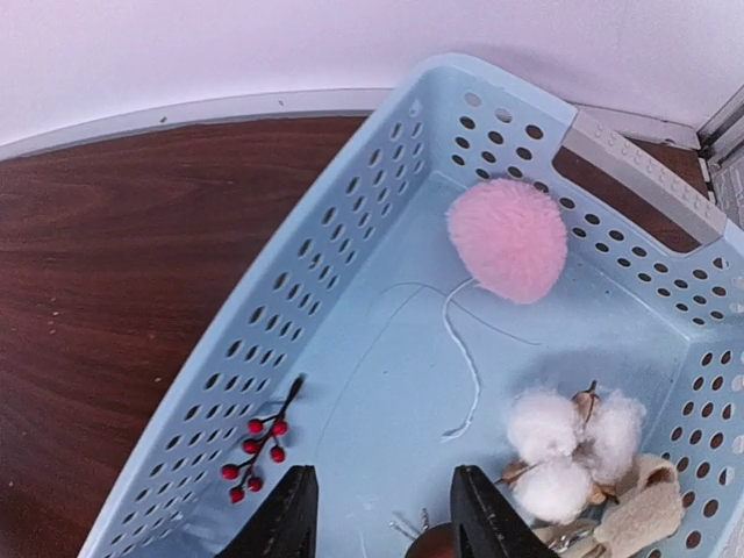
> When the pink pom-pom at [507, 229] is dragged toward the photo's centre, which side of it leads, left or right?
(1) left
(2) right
1
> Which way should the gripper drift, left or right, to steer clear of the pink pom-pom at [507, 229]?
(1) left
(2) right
1
